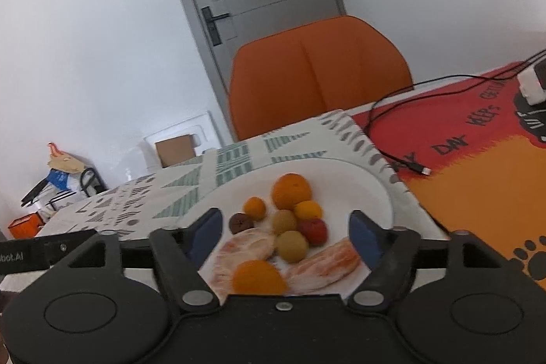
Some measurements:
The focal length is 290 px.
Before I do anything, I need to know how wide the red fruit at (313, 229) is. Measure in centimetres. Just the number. 2.0
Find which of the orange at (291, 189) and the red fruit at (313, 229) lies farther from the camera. orange
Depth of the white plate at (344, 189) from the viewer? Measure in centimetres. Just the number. 26.5
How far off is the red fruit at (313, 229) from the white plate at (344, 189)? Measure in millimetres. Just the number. 54
